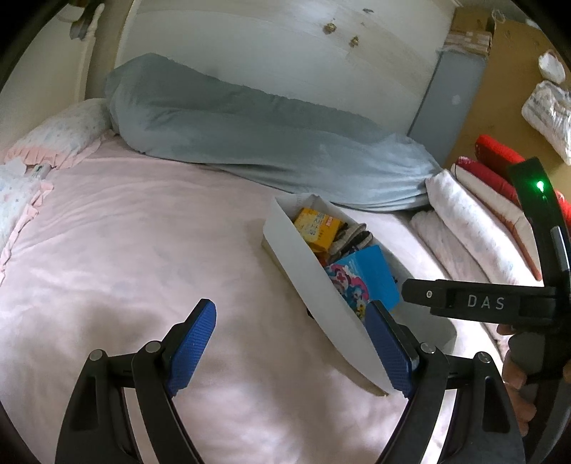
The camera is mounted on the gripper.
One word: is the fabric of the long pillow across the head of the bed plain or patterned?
Plain
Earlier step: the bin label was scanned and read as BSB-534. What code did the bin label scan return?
The bin label scan returned BSB-534.
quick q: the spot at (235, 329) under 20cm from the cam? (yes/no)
no
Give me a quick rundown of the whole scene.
A wrist or gripper camera looks over a bed with a pale pink sheet and a long grey-blue pillow across the far end. A white open bin holding a few packaged items sits on the bed, with folded fabric stacked to the right. Black gripper jaws are in the foreground, and a hand is holding a black device at the right edge.
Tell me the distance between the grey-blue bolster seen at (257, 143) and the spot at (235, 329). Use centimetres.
45.1cm
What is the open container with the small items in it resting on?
It is resting on the pale pink sheet covering the bed.
